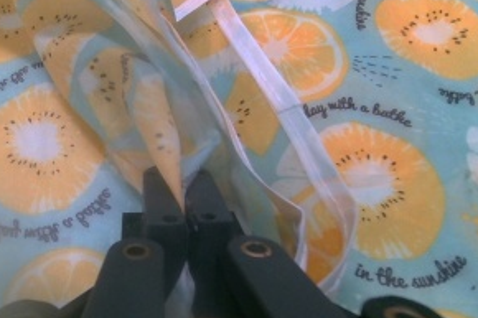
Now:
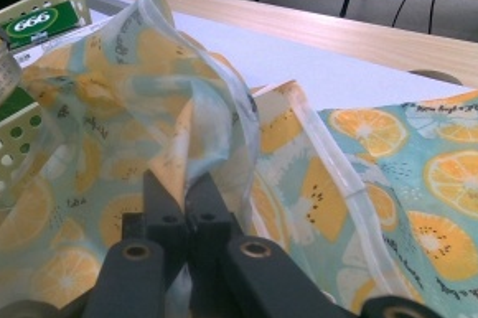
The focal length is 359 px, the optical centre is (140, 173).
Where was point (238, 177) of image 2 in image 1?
moved
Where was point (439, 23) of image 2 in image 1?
out of view
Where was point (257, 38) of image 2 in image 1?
out of view
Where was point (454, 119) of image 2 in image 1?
out of view
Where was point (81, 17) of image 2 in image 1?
out of view
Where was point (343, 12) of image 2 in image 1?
out of view
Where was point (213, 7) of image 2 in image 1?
out of view
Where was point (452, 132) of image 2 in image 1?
out of view
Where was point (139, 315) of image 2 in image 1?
on the gripper
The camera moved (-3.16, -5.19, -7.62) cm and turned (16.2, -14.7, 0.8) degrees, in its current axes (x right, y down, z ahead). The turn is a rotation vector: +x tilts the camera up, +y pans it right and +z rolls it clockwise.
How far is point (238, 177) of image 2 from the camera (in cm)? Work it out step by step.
Match in image 1: it moved, so can't triangulate
Depth ≈ 12.4 cm
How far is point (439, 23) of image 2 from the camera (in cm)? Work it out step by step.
Match in image 1: out of view, so can't triangulate
Depth ≈ 134.0 cm
